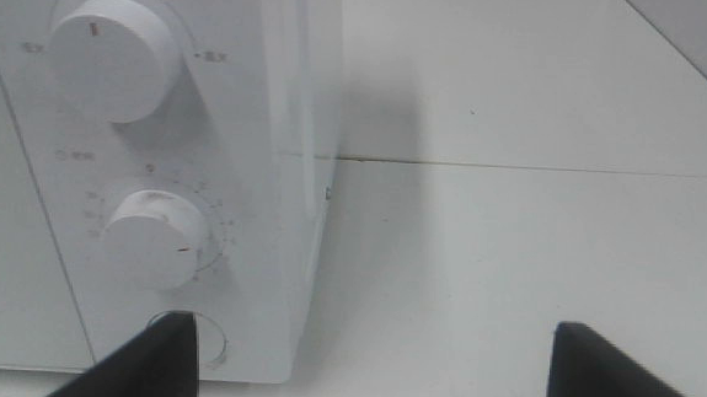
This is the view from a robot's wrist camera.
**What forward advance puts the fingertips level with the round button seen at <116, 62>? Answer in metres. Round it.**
0.10m

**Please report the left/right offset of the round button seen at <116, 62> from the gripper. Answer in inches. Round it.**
3in left

